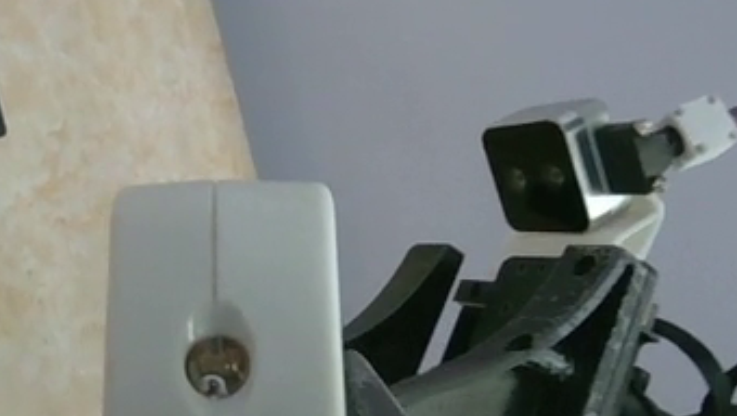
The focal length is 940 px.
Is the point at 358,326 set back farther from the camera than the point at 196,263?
yes

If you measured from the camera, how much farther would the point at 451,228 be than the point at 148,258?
The gap is 79.7 centimetres.

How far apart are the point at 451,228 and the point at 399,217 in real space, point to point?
Straight line: 5.0 centimetres.

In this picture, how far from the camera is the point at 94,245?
Roughly 59.7 centimetres from the viewpoint.

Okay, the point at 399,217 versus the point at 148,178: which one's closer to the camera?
Should be the point at 148,178.

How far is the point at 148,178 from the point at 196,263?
Looks like 61.5 centimetres.

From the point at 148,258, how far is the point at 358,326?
It comes to 23.6 centimetres.

